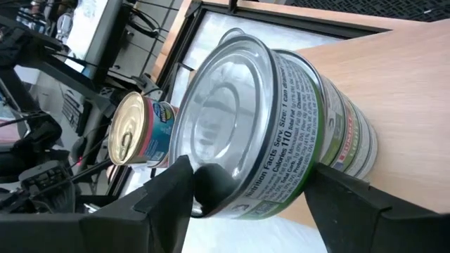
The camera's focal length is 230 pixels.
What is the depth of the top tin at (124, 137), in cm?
26.4
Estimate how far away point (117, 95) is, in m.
0.648
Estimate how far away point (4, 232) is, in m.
0.035
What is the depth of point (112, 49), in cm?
89.2
